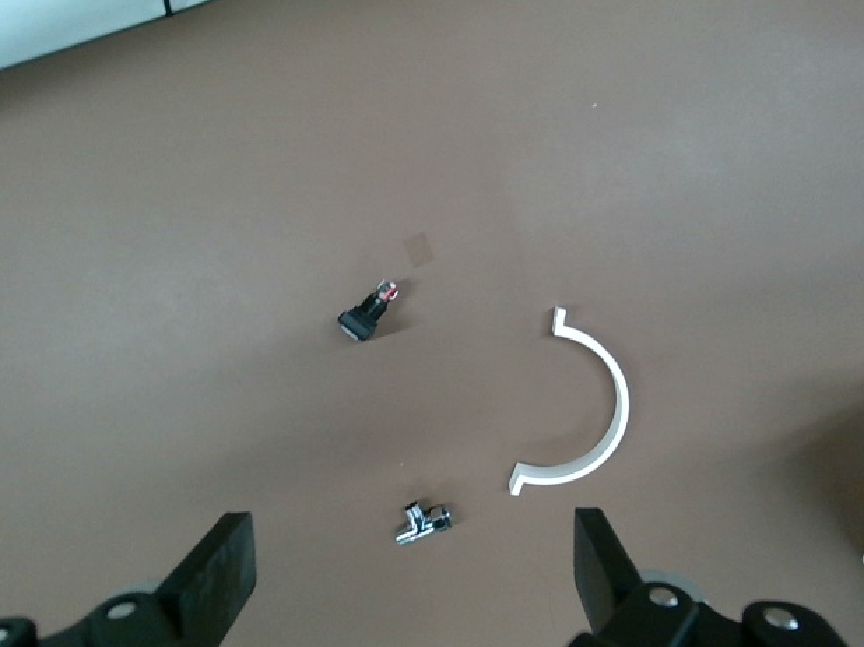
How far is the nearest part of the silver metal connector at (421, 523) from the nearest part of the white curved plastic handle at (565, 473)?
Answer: About 71 millimeters
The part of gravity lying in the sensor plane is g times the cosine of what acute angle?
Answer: About 80 degrees
